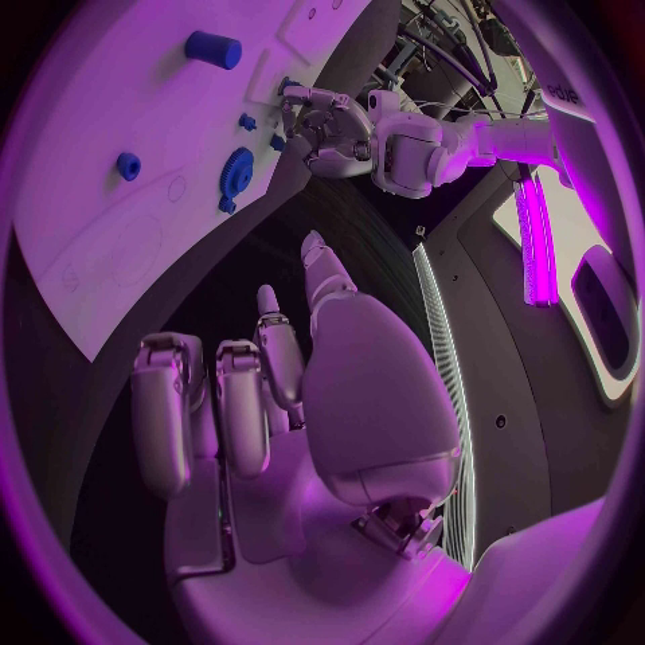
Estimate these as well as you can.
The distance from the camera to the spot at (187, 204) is 0.5 ft.
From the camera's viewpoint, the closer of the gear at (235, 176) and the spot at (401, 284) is the gear at (235, 176).
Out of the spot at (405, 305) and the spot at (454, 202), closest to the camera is the spot at (405, 305).
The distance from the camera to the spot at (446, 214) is 7.5 ft.
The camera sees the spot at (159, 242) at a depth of 0.5 ft.
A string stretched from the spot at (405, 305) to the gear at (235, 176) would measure 5.6 ft.
